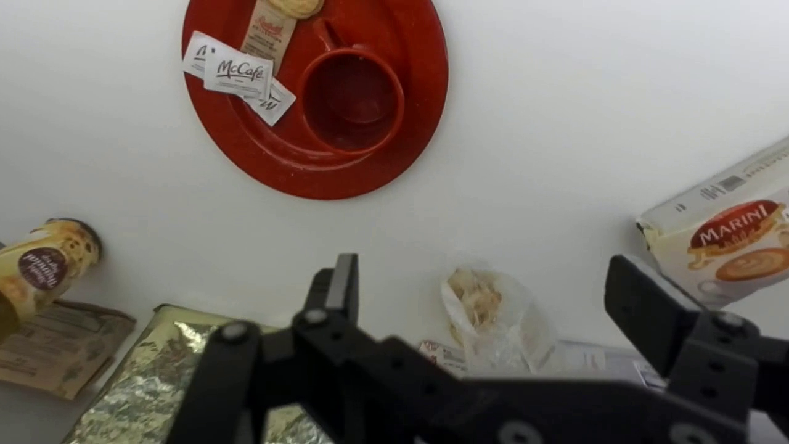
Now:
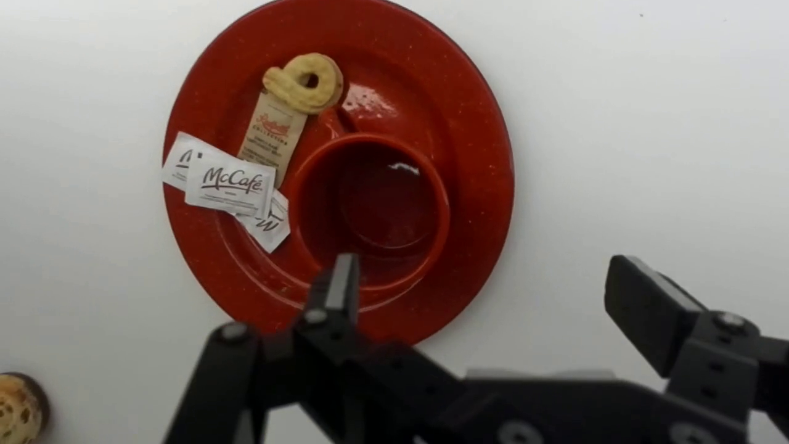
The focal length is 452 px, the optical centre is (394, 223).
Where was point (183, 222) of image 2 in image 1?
[203, 103]
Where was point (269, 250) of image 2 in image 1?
[270, 124]
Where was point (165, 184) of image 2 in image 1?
[186, 72]
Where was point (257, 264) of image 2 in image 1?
[262, 135]
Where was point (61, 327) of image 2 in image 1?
[104, 183]
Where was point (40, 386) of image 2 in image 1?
[91, 228]
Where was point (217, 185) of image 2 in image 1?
[228, 74]
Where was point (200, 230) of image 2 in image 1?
[216, 109]
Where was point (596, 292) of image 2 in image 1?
[499, 153]
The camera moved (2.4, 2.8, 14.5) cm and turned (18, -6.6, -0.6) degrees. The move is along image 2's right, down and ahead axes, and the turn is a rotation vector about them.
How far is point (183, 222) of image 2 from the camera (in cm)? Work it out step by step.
Match in image 1: (203, 103)
Lens distortion: small
With the camera's turn undone = (203, 103) rotated by (-18, 6.6, 0.6) degrees = (267, 248)
Shift in x = 267 − 183 = 84 px
Pixels from centre = 267 − 394 = -127 px
Depth = (focal length × move right − pixels from centre × move ahead) / shift = (452 × 2.4 − (-127) × 14.5) / 84 = (1084.8 − (-1841.5)) / 84 = 2926.3 / 84 = 34.8 cm
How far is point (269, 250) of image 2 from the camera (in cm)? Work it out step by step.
Match in image 1: (270, 124)
Lens distortion: small
With the camera's turn undone = (270, 124) rotated by (-18, 6.6, 0.6) degrees = (327, 267)
Shift in x = 327 − 269 = 58 px
Pixels from centre = 327 − 394 = -67 px
Depth = (focal length × move right − pixels from centre × move ahead) / shift = (452 × 2.4 − (-67) × 14.5) / 58 = (1084.8 − (-971.5)) / 58 = 2056.3 / 58 = 35.5 cm
